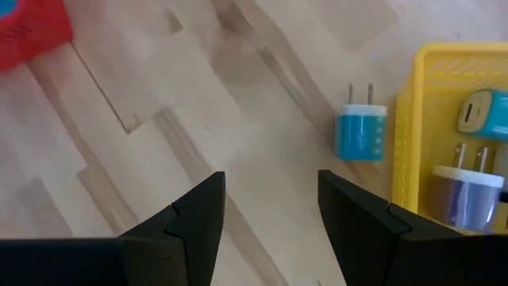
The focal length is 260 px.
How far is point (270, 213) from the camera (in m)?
0.196
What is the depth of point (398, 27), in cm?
18.5
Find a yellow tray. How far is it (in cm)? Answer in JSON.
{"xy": [452, 136], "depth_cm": 17.7}
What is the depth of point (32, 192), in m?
0.224
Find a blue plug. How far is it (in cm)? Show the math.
Pixel: (359, 130)
Edge pixels: (336, 121), (385, 123)
Apparent size = sqrt((385 - 336)^2 + (123 - 121)^2) = 49 px
Actual size ≈ 3.1 cm
Distance = focal length * actual size / apparent size = 260 * 3.1 / 49 = 16.4 cm
